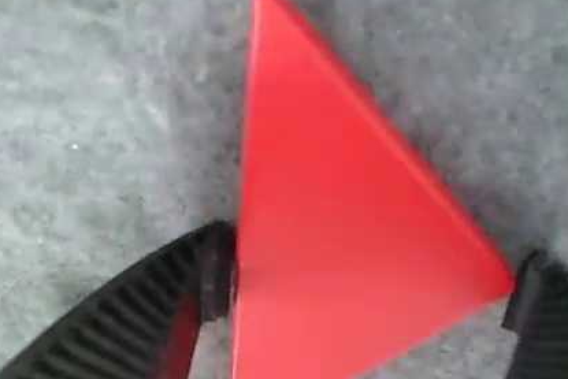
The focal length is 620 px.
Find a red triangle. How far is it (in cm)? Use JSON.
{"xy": [362, 259], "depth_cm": 10.9}
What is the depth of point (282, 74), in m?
0.095
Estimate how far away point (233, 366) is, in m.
0.123
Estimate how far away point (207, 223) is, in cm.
11.2
